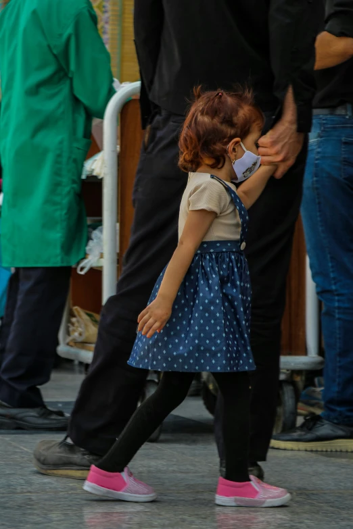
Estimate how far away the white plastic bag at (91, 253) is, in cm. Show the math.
Edge pixels: (102, 226), (82, 274)
Physical size ≈ 22.2 cm
Size in pixels = √((102 - 82)² + (274 - 226)²) = 52 px
Focal length ≈ 1840 px
Depth = focal length · physical size / size in pixels = 1840 · 22.2 / 52 = 785.5 cm
